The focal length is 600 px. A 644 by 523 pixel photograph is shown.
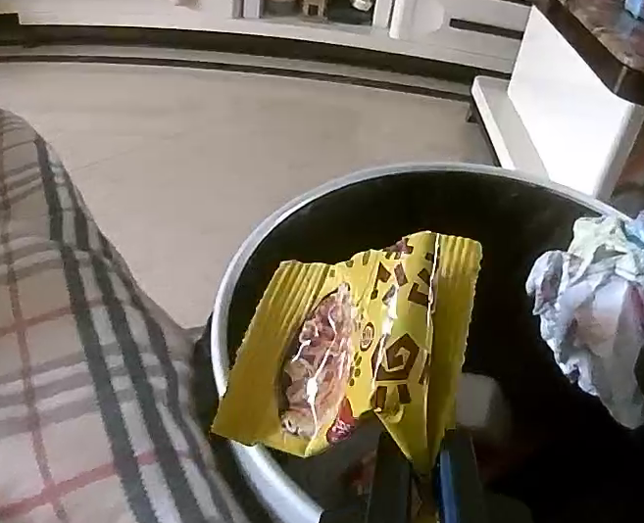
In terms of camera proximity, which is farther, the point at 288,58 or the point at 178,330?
the point at 288,58

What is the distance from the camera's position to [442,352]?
0.382 ft

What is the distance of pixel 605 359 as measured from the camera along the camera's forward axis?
151 millimetres

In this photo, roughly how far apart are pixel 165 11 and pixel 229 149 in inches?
21.41

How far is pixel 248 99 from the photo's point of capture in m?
1.480

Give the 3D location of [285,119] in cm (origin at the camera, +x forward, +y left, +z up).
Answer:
(141.8, 9.2, 33.5)

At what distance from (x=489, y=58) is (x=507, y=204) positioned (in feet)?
4.595

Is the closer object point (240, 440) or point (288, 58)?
point (240, 440)

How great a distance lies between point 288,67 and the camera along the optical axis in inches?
62.87

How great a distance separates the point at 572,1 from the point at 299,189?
2.071 feet

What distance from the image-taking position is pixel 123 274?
0.824 feet

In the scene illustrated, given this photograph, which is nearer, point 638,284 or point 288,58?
point 638,284

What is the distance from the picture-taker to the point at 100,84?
1.503 m

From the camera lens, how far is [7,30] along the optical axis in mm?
1570

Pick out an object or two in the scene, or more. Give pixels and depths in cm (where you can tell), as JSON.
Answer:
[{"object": "yellow snack wrapper", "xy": [351, 343], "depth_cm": 12.3}, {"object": "round bin", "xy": [258, 262]}]

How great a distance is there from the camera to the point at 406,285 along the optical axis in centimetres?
11.9

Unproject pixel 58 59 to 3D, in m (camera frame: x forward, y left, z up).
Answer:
(1.604, 0.794, 0.594)

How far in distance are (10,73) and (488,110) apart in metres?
1.318
